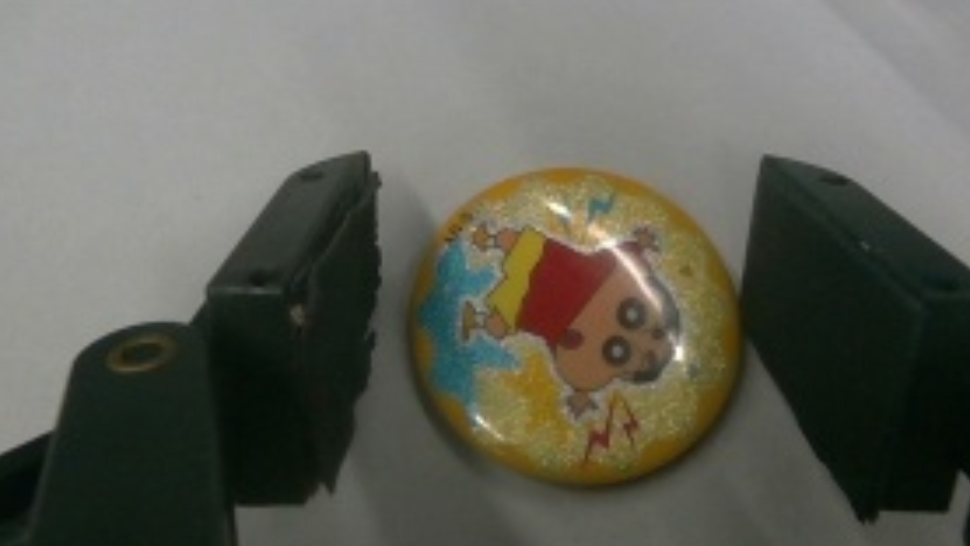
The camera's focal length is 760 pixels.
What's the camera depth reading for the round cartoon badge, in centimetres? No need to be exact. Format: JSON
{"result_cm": 10}

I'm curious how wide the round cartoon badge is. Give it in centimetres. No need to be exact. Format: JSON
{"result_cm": 4}

